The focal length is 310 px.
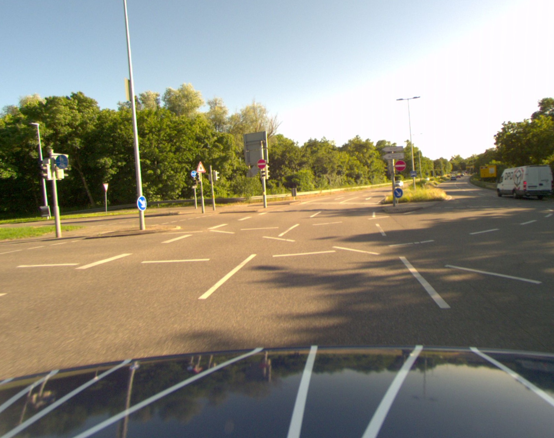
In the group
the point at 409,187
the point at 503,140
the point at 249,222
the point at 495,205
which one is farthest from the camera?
the point at 503,140

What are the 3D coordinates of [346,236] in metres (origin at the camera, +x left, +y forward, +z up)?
(-2.39, 10.33, -0.56)

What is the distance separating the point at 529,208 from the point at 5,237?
80.5 ft

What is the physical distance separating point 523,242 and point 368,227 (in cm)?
520

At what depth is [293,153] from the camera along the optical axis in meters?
55.7

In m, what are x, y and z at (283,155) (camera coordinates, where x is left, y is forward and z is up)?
(-1.53, 55.16, 11.46)

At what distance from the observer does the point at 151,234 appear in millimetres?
12810

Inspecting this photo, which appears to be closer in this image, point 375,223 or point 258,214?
point 375,223

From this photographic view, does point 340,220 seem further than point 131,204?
No

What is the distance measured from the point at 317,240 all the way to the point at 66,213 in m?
35.5

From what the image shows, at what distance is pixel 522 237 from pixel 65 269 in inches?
463

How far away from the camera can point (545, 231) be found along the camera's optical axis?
8.60m

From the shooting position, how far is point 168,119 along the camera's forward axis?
1504 inches

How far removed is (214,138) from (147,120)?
1189 cm

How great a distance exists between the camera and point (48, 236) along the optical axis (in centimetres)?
1559

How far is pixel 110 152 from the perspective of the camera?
114 feet

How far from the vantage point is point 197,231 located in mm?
13273

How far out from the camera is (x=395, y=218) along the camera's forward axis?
14370mm

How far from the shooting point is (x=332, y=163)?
58.8m

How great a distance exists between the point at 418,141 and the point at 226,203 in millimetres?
40550

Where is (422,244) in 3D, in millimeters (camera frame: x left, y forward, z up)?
(-4105, 8341, -706)

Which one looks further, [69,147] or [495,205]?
[69,147]

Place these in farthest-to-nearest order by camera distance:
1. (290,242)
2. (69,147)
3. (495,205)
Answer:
(69,147) > (495,205) > (290,242)
